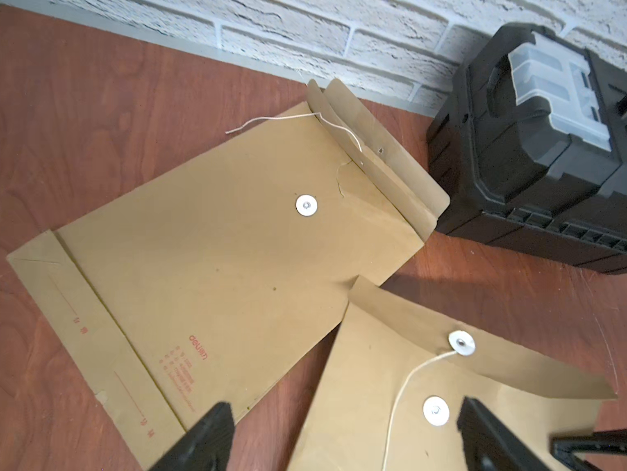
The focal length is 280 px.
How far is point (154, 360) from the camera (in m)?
0.260
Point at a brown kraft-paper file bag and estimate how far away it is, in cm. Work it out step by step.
Location: (187, 289)
Endpoints: (186, 162), (306, 351)
Size in the image = sqrt((306 - 186)^2 + (351 - 162)^2) = 224 px
True size: about 24.8 cm
Depth = focal length * true size / size in the image = 280 * 24.8 / 224 = 31.0 cm
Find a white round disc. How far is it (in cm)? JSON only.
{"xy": [435, 407], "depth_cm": 27.1}
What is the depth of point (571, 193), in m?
0.291
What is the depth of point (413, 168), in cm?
36.6
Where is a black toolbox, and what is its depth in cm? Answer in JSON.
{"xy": [572, 165], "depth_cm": 26.7}
